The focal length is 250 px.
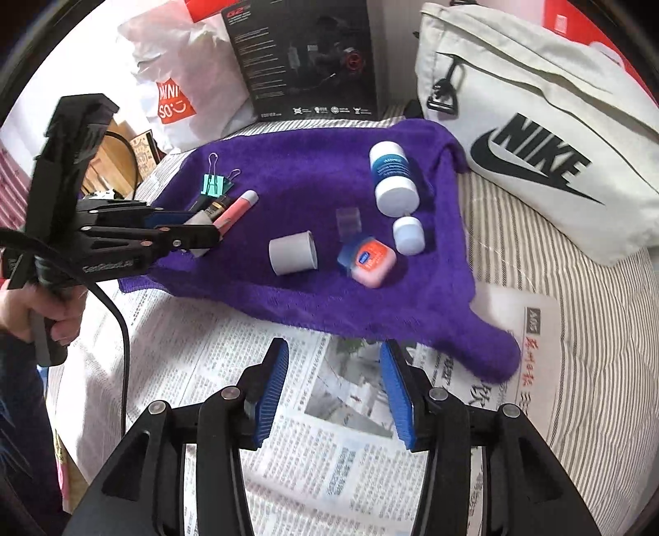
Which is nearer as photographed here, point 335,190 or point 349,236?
point 349,236

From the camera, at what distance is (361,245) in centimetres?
17.9

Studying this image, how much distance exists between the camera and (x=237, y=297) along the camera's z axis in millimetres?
165

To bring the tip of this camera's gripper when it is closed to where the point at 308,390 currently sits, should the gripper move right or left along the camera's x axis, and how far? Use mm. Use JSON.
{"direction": "left", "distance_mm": 19}

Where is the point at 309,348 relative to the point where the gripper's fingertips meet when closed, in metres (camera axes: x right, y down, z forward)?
(-0.020, 0.012, 0.046)

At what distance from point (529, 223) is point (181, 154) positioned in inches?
22.27

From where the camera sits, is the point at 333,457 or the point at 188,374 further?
the point at 188,374

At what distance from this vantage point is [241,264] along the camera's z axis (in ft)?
0.703

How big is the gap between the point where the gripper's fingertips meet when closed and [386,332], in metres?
0.039

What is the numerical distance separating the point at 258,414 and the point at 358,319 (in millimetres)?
91

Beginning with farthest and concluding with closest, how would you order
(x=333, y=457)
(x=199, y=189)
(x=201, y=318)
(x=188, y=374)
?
(x=199, y=189), (x=201, y=318), (x=188, y=374), (x=333, y=457)

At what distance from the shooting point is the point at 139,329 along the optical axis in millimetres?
204

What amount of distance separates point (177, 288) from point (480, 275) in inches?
10.10

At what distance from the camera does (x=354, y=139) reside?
0.249 m

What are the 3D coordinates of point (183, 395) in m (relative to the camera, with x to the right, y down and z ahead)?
(-0.124, 0.094, 0.165)

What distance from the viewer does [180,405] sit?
6.30 inches

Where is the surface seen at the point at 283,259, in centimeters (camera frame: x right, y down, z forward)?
(-3.7, -1.5, 18.2)

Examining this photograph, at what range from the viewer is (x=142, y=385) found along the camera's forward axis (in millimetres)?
171

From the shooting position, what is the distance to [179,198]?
0.899 feet

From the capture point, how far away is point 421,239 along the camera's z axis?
176 millimetres

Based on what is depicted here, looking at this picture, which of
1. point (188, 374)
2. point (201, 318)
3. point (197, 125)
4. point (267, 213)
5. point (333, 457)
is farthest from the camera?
point (197, 125)

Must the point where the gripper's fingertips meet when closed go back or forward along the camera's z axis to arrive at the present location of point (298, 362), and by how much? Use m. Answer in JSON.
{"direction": "forward", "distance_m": 0.042}

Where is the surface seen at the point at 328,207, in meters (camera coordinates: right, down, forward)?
(-0.007, -0.068, 0.231)

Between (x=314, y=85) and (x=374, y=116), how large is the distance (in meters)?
0.102

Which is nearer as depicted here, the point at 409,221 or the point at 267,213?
the point at 409,221

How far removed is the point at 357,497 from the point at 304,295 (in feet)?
0.446

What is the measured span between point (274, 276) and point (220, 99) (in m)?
0.335
